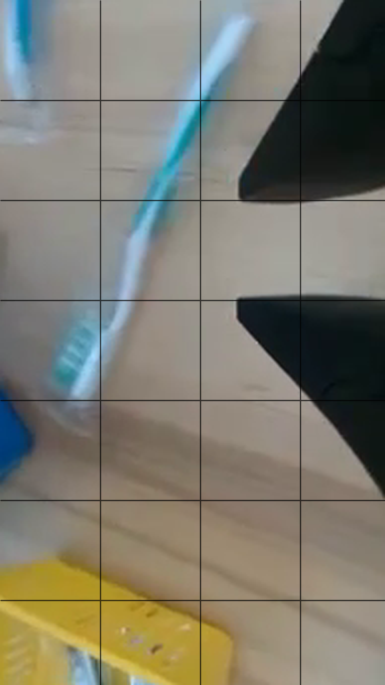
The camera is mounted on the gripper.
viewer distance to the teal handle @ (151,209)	24.4 cm
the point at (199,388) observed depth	25.2 cm
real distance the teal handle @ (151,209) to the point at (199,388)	7.1 cm
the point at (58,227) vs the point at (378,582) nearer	the point at (378,582)
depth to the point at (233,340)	24.4 cm
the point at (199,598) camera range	26.1 cm
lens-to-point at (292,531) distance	24.1 cm
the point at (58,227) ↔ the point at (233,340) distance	9.3 cm
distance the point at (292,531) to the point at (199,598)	5.1 cm
